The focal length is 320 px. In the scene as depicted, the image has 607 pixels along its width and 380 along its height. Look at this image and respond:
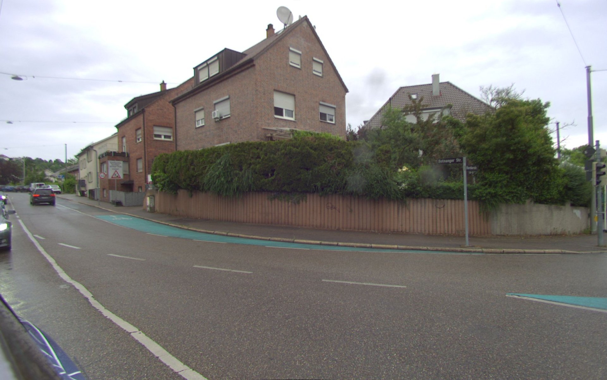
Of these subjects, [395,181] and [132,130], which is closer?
[395,181]

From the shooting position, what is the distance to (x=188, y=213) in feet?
61.2

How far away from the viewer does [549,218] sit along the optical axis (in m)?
15.0

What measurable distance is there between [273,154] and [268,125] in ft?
13.7

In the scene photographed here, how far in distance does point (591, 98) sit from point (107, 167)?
34.5 metres

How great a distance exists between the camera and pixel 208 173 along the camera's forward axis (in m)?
16.4

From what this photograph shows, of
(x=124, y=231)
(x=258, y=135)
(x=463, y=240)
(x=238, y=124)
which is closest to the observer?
(x=463, y=240)

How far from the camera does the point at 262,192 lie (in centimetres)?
1560

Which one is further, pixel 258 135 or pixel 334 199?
pixel 258 135

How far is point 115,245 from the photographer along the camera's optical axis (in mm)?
9966

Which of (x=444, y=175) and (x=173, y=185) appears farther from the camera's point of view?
(x=444, y=175)

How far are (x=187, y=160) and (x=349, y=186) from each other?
9.23 m

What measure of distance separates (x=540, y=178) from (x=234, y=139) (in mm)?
16198

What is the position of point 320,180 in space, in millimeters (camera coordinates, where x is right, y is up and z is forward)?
(988, 344, 14322)

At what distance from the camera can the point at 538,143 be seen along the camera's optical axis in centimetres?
1275

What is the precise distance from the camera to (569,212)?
15.8m

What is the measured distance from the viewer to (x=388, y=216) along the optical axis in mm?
14240

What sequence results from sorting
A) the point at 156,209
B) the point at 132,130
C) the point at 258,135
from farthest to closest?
the point at 132,130 → the point at 156,209 → the point at 258,135

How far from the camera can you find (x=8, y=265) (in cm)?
704

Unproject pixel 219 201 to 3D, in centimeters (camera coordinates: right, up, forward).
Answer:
(-425, -64, 1686)

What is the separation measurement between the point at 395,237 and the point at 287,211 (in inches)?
203

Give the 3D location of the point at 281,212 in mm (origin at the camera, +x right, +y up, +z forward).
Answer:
(-829, -1117, 15274)

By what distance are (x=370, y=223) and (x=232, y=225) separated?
21.6 ft
